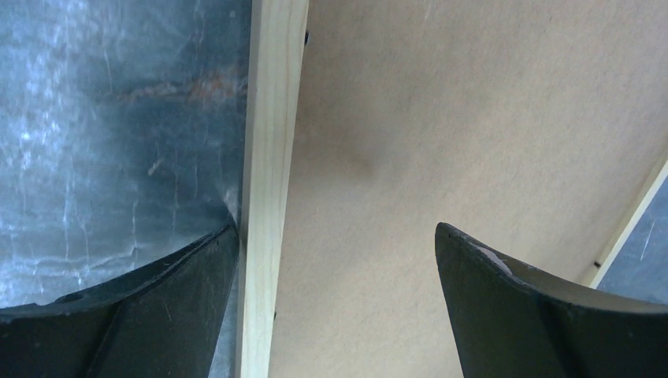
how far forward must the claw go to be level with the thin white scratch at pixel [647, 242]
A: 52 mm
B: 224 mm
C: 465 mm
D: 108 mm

D: 108 mm

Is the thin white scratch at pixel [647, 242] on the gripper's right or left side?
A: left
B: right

B: right

